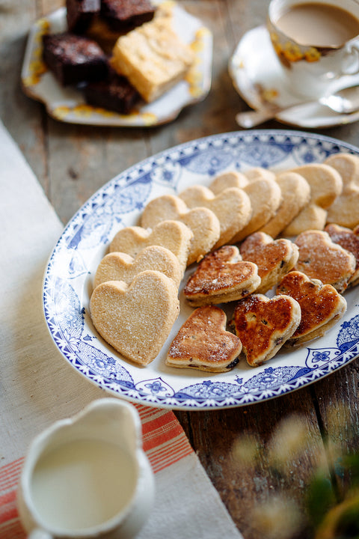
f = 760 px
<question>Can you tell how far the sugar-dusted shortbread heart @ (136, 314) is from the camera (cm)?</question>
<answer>50.7 centimeters</answer>
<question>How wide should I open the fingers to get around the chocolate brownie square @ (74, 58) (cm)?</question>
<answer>4.8 centimeters</answer>
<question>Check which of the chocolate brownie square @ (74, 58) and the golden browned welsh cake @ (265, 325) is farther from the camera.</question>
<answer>the chocolate brownie square</answer>
